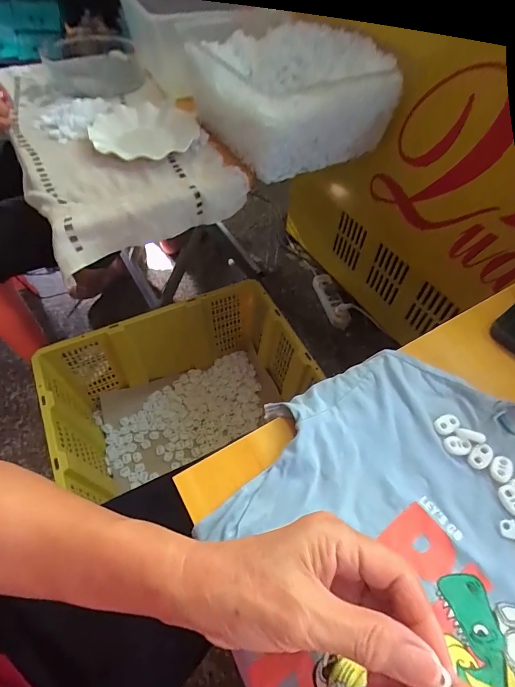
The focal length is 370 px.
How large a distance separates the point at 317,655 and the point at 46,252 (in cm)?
77.7

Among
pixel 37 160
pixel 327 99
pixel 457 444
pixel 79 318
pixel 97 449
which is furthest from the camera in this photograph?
pixel 79 318

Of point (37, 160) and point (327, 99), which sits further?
point (37, 160)

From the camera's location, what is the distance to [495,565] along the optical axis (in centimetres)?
26.5

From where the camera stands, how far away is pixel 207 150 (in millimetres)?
646

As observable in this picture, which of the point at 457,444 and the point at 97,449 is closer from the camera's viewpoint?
the point at 457,444

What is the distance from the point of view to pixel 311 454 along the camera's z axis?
29.8 cm

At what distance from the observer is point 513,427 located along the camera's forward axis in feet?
1.054

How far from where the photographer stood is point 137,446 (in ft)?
2.714

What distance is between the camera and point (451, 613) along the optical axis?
0.250 metres

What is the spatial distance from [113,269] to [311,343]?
24.06 inches

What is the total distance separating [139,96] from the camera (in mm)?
761

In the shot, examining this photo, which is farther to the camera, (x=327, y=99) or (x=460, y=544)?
(x=327, y=99)

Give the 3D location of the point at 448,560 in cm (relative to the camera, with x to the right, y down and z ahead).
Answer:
(13.8, 15.7, 26.7)

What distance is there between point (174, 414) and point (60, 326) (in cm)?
43.7

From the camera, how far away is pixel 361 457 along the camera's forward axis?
11.99 inches

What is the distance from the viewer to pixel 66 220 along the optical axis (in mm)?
528

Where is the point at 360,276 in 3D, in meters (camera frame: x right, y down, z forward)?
(0.286, -0.186, 1.029)

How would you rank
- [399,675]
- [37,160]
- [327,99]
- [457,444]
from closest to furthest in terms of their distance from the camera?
[399,675], [457,444], [327,99], [37,160]

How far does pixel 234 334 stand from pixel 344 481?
650 millimetres

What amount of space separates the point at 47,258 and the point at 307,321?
2.210ft

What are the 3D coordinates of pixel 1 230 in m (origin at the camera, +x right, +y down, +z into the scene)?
(-0.491, -0.216, 0.707)

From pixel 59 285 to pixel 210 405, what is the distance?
0.646 meters
